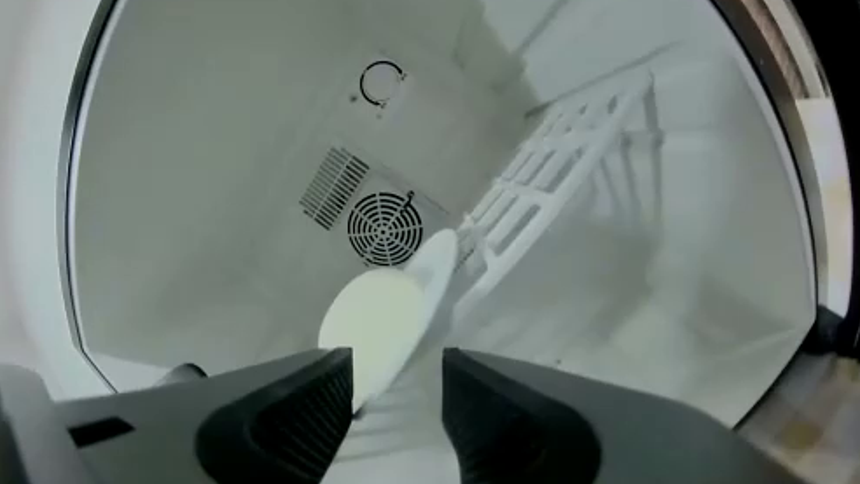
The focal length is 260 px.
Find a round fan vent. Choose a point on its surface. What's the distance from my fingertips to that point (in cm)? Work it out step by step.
Where the fingertips would meet: at (376, 347), depth ~ 10.7 cm
Round fan vent: at (383, 228), depth ~ 28.2 cm
Forward = object depth - fingertip depth = 28.2 - 10.7 = 17.5 cm
Right of the fingertips ~ -0.3 cm
Down from the fingertips ~ -4.8 cm
Distance = sqrt(forward**2 + right**2 + down**2) = sqrt(17.5**2 + (-0.3)**2 + (-4.8)**2) = 18.1 cm
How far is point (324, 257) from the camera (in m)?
0.30
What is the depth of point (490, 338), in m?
0.27
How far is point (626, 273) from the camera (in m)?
0.21
